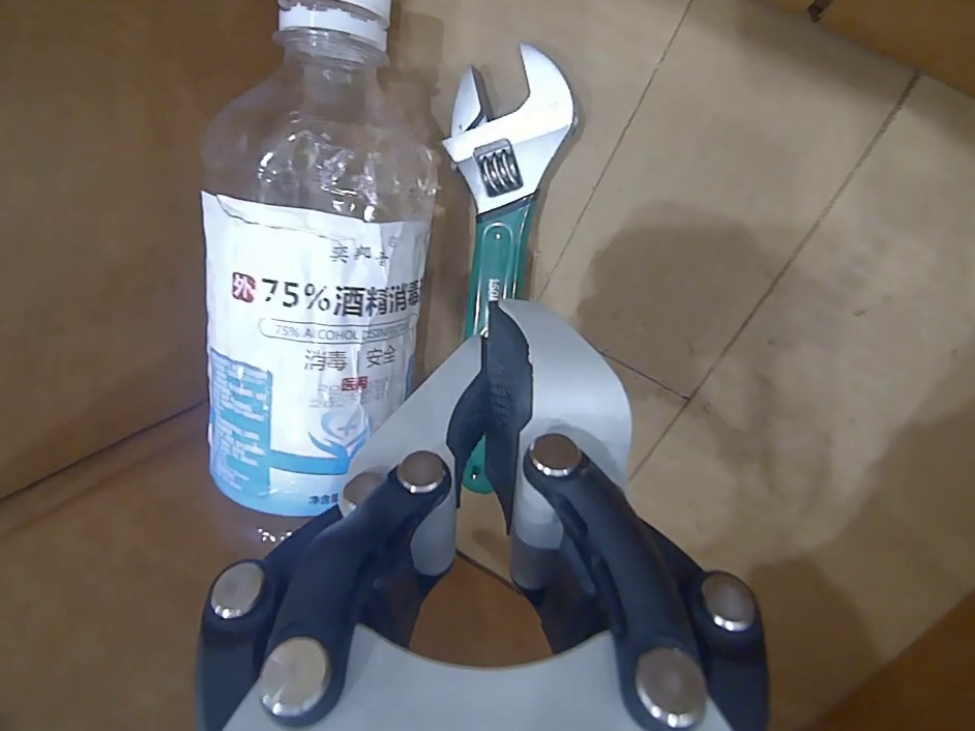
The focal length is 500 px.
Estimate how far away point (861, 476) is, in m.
0.151
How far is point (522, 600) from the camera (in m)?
0.206
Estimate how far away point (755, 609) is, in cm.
6.8
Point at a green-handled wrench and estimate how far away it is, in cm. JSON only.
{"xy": [501, 155], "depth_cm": 15.2}
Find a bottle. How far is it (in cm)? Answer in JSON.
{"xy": [318, 201], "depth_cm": 12.9}
